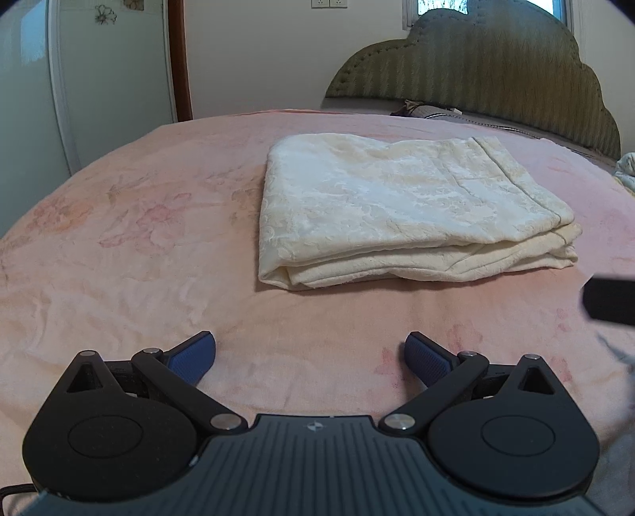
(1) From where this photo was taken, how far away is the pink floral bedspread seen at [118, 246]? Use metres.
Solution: The z-distance from the camera to the pink floral bedspread seen at [118, 246] is 0.211m.
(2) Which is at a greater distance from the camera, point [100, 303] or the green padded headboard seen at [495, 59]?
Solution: Given point [100, 303] and the green padded headboard seen at [495, 59], the farther one from the lens is the green padded headboard seen at [495, 59].
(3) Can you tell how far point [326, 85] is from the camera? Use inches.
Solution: The distance from the camera to point [326, 85] is 48.7in.
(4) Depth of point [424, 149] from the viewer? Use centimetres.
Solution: Point [424, 149] has a depth from the camera of 30.9cm.
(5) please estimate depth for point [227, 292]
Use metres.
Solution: The depth of point [227, 292] is 0.174m.
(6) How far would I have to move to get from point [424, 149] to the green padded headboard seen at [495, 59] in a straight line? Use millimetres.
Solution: The 3D distance between point [424, 149] and the green padded headboard seen at [495, 59] comes to 1376mm.
